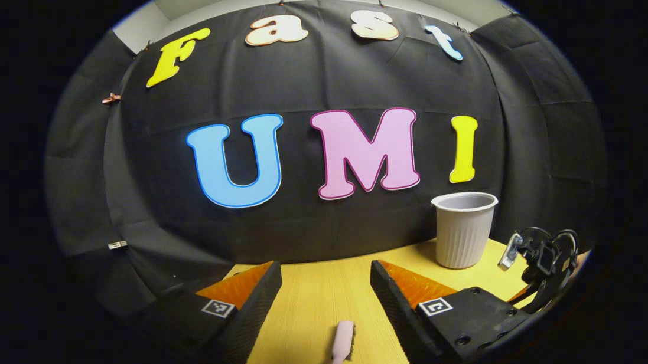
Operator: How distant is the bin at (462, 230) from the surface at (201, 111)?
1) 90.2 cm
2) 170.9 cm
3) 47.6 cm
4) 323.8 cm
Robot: 1
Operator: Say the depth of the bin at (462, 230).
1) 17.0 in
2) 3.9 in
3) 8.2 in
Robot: 1
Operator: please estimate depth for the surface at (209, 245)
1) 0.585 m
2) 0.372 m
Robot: 1
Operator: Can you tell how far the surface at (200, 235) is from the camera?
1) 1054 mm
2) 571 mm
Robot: 2
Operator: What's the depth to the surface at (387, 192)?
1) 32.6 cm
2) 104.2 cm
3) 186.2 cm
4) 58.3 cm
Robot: 4
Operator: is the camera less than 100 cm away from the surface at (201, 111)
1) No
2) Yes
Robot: 2
